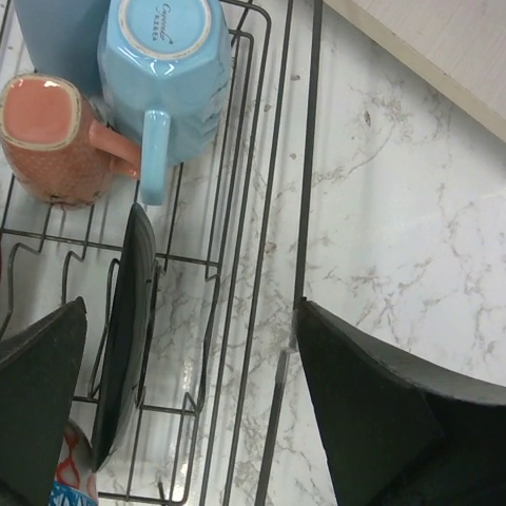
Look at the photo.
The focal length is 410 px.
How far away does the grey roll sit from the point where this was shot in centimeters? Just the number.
Can't see any grey roll.

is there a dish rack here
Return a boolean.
True

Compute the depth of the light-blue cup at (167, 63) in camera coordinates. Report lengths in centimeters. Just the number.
21

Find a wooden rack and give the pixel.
Not visible.

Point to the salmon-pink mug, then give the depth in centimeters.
(51, 138), 22 cm

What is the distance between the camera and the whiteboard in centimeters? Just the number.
Can't see any whiteboard.

